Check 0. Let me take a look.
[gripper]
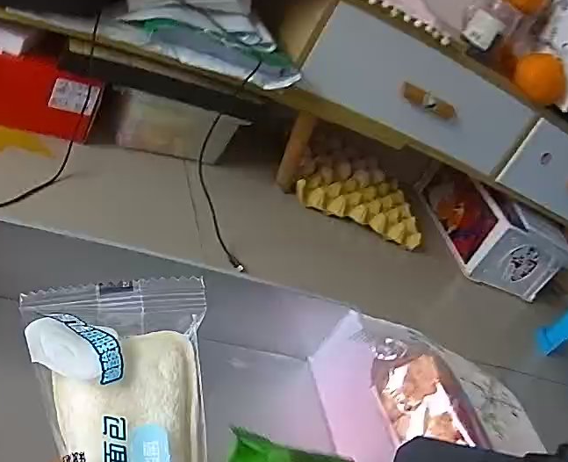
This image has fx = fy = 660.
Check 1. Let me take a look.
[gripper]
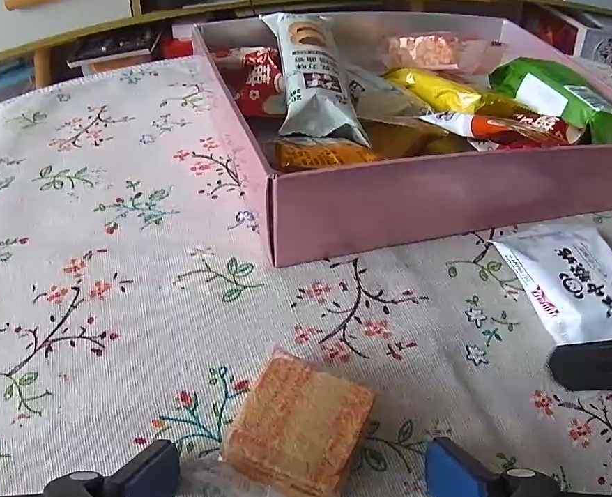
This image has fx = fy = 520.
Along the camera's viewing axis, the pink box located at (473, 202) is 0.223 metres out.
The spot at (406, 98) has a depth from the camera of 0.278 metres.
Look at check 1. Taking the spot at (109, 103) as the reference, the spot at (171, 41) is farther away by 0.660 metres.
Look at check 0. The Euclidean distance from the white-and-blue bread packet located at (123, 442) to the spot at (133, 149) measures 0.962 metres.
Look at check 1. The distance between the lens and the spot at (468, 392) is 0.171 metres.
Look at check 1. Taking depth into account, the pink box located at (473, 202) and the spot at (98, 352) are 0.168 metres apart.
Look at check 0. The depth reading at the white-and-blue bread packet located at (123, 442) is 0.136 metres.
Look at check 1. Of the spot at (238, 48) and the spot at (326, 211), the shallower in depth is the spot at (326, 211).
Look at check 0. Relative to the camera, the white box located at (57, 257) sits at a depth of 0.267 metres.
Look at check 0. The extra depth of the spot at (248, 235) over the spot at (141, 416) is 0.897 metres.
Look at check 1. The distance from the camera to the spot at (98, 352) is 0.180 metres.
